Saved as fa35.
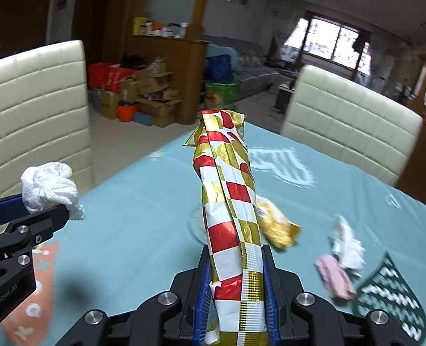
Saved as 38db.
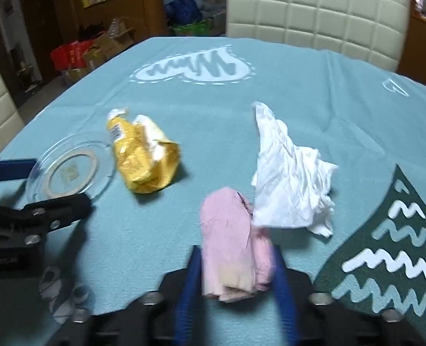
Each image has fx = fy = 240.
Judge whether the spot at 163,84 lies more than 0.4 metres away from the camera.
no

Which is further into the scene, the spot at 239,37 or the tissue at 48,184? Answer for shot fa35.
spot at 239,37

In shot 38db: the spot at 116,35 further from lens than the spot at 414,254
yes

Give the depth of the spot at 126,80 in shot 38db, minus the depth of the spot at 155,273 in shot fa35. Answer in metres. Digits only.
0.06

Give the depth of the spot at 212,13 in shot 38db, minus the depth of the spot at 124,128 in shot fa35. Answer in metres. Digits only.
0.41

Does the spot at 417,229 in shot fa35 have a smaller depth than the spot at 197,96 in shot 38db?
no

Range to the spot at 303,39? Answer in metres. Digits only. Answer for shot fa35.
4.82

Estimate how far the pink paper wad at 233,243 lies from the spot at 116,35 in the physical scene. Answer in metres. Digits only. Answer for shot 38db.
2.23

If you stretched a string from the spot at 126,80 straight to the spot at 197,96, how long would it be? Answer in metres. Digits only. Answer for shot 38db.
0.13

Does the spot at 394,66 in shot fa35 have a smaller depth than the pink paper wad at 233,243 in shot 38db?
no

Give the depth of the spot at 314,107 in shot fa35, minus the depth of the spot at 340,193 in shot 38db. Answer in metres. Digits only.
0.49

